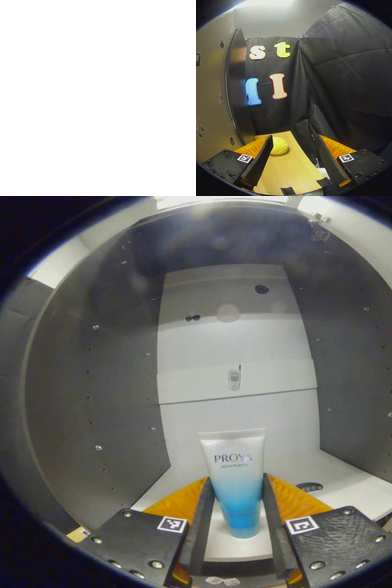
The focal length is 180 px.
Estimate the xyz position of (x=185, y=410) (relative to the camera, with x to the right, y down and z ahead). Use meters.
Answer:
(-0.023, 0.046, 0.376)

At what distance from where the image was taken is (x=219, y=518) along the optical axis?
16.1cm

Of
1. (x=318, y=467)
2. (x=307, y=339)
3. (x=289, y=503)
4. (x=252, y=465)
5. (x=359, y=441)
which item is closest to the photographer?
(x=289, y=503)

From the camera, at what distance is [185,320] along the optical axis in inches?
15.77

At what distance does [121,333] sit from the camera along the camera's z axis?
0.26 m

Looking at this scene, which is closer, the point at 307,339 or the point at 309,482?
the point at 309,482

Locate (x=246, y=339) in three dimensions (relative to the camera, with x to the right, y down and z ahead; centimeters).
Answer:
(10.9, -13.5, 36.2)

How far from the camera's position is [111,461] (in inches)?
7.68

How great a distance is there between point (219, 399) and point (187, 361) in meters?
0.12

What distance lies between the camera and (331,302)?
19.7 centimetres

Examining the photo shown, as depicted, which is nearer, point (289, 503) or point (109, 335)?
point (289, 503)

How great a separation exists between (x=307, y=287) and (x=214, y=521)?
51.2 centimetres

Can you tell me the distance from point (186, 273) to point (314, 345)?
43.9 cm

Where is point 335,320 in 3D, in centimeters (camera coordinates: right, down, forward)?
(22.8, -14.4, 20.2)

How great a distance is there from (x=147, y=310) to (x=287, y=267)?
1.340ft

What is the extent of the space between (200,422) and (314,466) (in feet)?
0.83

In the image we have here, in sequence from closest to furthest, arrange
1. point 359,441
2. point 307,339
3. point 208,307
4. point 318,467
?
point 359,441, point 318,467, point 307,339, point 208,307

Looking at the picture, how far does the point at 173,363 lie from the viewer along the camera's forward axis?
39.2cm

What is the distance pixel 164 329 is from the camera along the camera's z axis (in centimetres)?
40.8

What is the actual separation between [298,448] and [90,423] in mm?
390

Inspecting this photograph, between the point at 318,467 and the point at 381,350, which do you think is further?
the point at 318,467

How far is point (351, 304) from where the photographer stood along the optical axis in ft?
0.47

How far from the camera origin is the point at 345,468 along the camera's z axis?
0.18 metres
